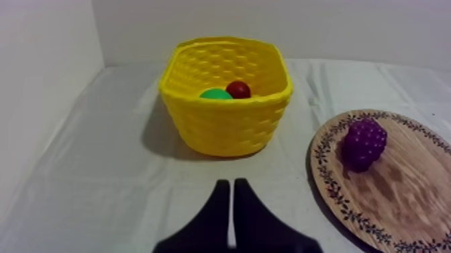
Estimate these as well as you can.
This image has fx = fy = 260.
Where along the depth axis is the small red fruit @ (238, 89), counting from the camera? I'd say 450 mm.
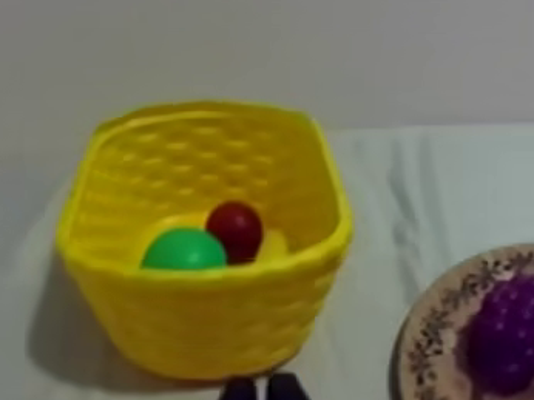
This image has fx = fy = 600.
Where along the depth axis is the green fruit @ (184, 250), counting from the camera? I'd say 424 mm.
